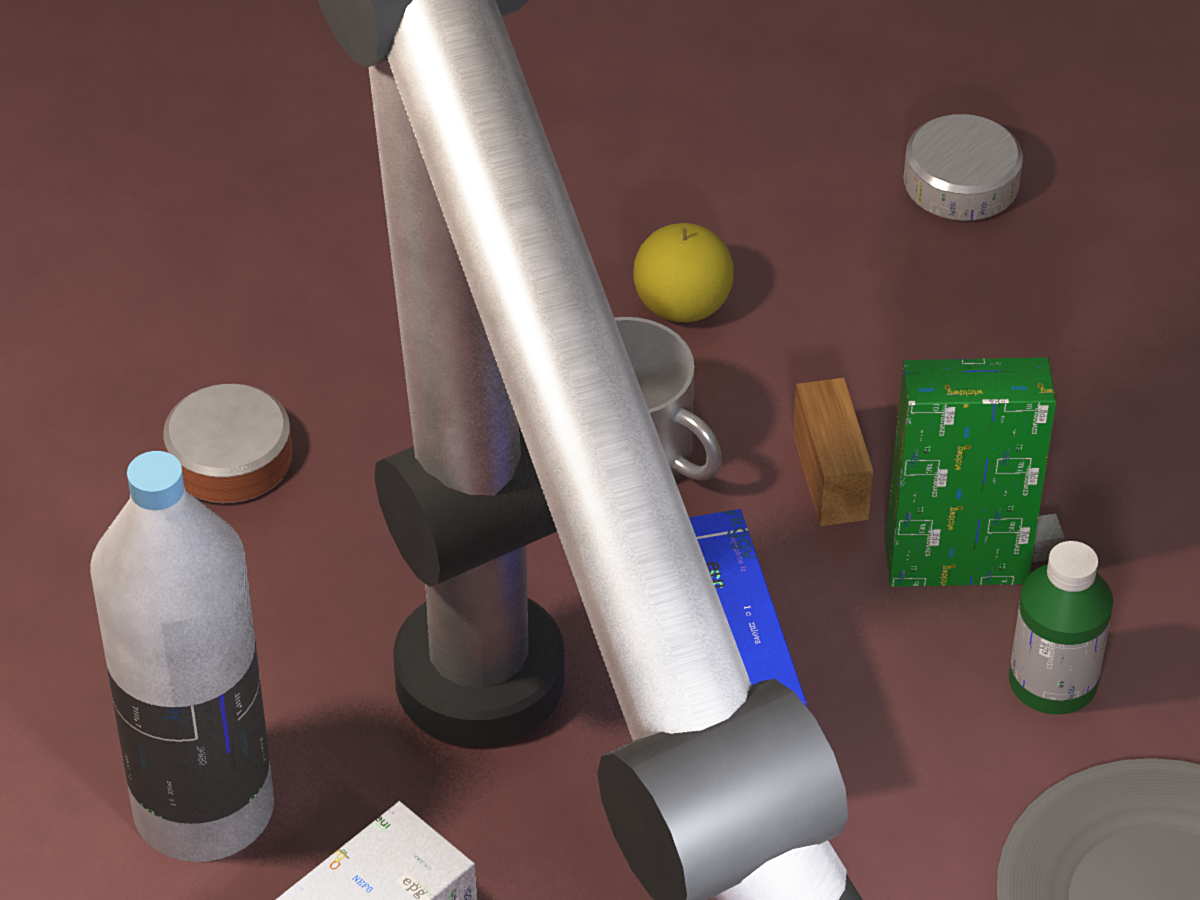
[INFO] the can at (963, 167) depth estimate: 2.39 metres
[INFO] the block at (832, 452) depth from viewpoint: 2.19 metres
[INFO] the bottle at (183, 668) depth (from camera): 1.88 metres
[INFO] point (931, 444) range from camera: 2.07 metres
